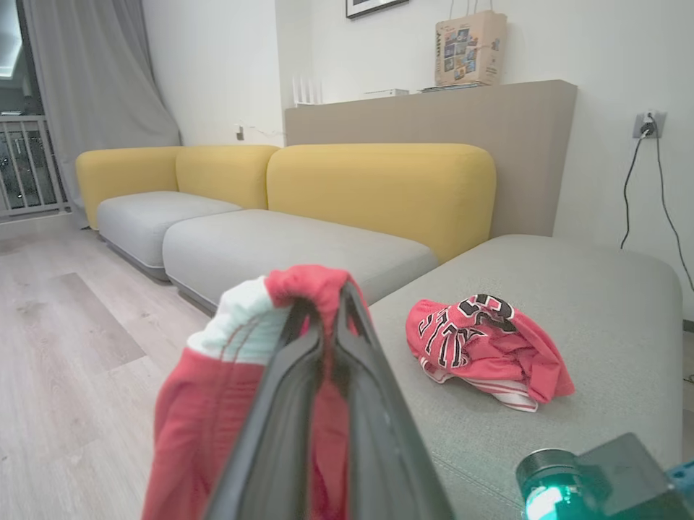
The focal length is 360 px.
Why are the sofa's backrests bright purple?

They're yellow, not purple.

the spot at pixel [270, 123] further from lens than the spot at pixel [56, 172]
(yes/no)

no

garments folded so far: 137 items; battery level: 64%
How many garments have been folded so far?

137 items

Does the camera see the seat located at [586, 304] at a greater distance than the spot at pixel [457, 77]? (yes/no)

no

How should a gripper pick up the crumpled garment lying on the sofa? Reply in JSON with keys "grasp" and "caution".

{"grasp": "pinch a raised fold of the cloth from above", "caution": "close gently and avoid catching the sofa's upholstery"}

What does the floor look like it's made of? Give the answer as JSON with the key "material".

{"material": "wood or wood-look planks"}

